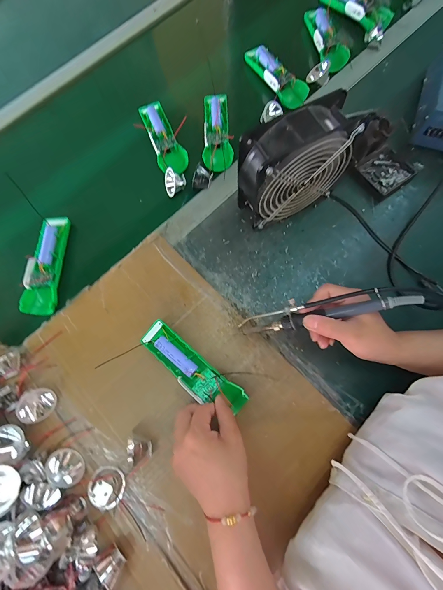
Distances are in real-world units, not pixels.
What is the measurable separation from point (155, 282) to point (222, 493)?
279 millimetres

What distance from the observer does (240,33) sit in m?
0.626

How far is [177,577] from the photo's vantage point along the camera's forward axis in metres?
0.294

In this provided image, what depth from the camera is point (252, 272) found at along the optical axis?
41.5 centimetres

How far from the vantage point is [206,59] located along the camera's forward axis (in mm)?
747

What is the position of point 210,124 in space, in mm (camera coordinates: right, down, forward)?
(-18, -288, 456)

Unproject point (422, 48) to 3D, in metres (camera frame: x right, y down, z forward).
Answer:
(0.293, -0.359, 0.393)

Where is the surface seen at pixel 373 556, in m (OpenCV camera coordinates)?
(0.111, 0.191, 0.197)

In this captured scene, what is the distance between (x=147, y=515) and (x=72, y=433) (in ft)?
0.453

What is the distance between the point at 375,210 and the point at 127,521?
537 mm

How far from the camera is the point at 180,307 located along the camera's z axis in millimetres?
400

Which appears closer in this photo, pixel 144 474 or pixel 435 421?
pixel 435 421

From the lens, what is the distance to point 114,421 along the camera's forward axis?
361 millimetres

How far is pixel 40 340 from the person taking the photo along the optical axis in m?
0.392

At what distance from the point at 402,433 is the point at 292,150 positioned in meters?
0.300

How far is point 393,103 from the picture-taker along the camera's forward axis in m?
0.458

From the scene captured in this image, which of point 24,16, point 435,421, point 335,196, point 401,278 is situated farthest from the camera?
point 24,16

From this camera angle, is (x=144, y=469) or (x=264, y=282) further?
(x=264, y=282)

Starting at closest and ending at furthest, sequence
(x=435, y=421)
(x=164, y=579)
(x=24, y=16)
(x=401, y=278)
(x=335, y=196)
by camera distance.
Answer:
(x=435, y=421) < (x=164, y=579) < (x=401, y=278) < (x=335, y=196) < (x=24, y=16)

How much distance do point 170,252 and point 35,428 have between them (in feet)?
0.982

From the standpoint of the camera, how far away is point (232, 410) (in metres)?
0.328

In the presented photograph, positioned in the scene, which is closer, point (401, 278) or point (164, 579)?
point (164, 579)

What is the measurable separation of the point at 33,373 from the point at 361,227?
20.73 inches
